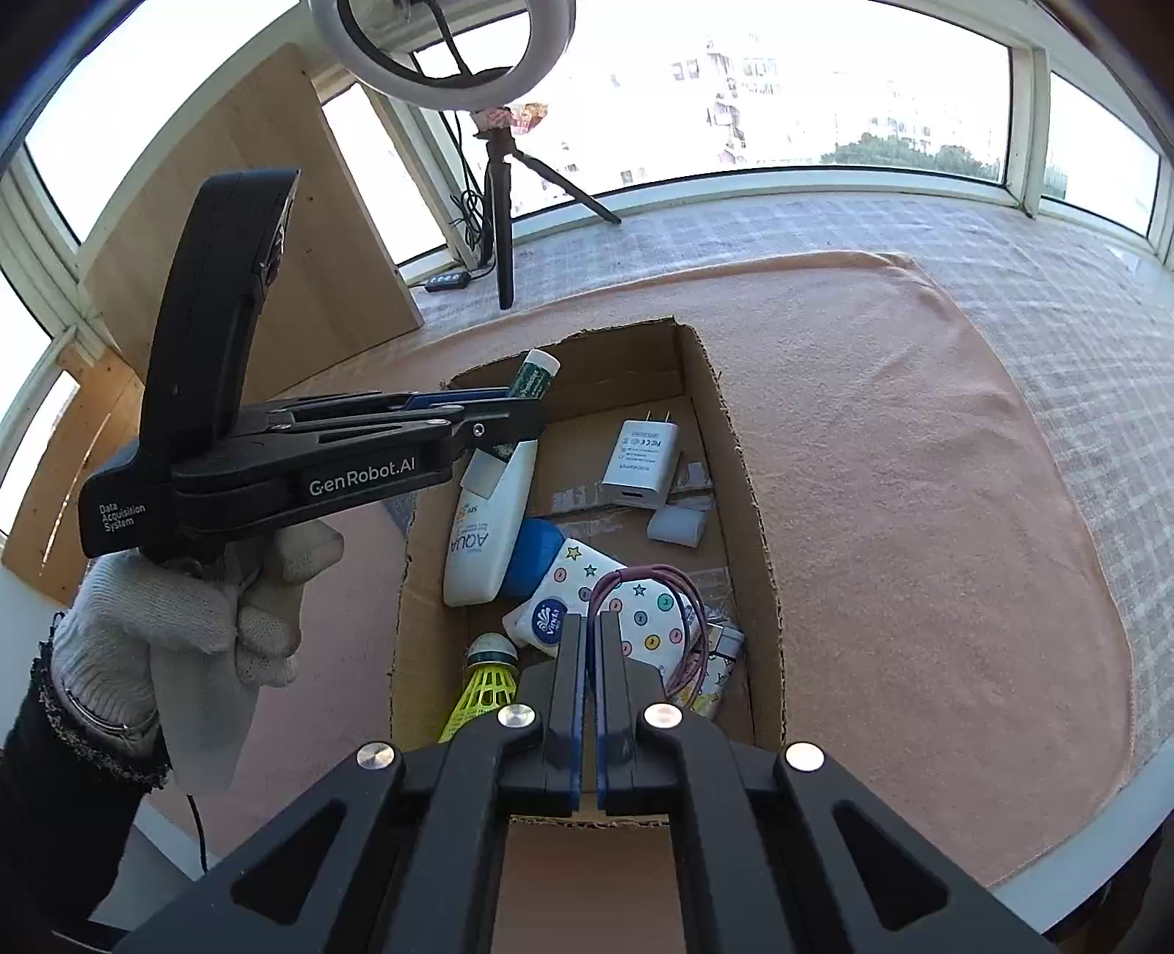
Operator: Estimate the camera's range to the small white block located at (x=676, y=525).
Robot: 25 cm.
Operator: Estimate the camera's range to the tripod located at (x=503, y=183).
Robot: 37 cm.
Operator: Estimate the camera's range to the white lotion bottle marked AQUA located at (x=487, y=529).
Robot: 25 cm.
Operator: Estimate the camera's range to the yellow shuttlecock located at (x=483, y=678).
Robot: 21 cm.
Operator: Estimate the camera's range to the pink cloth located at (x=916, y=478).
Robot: 23 cm.
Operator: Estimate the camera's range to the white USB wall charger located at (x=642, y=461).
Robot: 25 cm.
